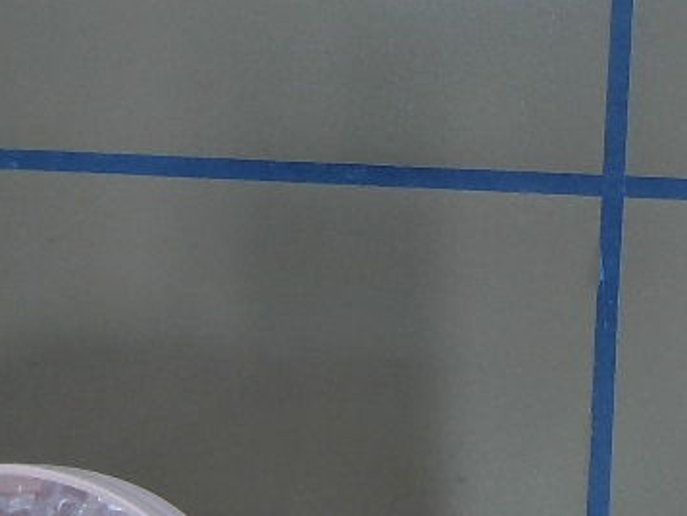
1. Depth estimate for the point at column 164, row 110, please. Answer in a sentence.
It's about 44.6 centimetres away.
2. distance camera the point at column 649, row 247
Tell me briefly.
Roughly 40.0 centimetres.
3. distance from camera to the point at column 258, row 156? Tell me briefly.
About 43.6 centimetres from the camera.
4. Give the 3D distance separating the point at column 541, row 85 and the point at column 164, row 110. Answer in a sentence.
It's about 18.3 centimetres.
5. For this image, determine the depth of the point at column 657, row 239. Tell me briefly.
Close to 40.0 centimetres.
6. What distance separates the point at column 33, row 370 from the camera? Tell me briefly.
Somewhere near 45.2 centimetres.
